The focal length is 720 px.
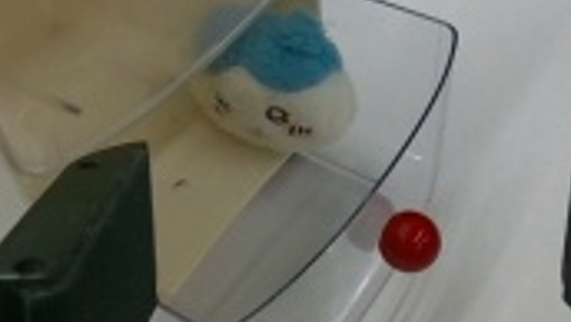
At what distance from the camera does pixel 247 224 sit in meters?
0.278

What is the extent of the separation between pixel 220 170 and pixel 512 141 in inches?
4.85

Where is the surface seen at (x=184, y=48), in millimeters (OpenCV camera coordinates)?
(-23, -26, 168)

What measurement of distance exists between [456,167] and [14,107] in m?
0.194

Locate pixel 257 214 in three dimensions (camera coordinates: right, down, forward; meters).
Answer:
(-0.011, 0.020, 0.281)

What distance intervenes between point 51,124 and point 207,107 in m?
0.119

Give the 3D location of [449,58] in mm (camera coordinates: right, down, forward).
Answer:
(48, -30, 210)

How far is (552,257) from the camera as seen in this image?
0.262m

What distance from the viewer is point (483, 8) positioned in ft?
1.161

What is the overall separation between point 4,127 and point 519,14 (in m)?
0.272

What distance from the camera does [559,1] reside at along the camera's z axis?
1.151ft

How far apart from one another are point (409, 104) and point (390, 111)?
11 mm

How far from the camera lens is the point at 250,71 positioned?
0.238 m

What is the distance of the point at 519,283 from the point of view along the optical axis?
0.841 ft

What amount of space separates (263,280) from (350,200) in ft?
0.157

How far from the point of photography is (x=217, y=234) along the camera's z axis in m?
0.254

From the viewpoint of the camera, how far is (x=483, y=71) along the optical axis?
1.073ft

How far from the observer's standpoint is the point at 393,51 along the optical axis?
0.237 metres
